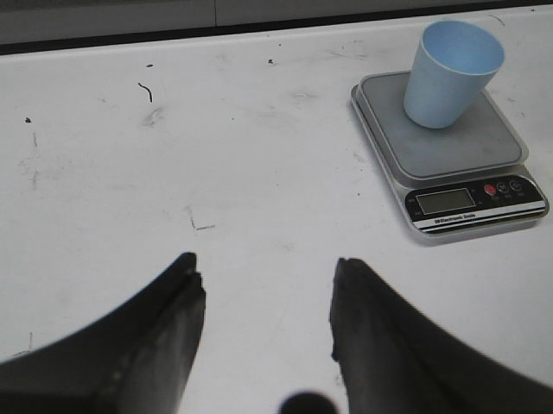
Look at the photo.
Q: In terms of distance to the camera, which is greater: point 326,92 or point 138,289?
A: point 326,92
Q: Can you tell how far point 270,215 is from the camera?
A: 16 inches
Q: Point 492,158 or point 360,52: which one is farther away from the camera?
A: point 360,52
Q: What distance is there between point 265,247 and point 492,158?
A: 9 inches
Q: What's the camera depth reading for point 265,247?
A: 15 inches
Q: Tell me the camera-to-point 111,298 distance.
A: 14 inches
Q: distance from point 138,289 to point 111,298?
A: 1 inch
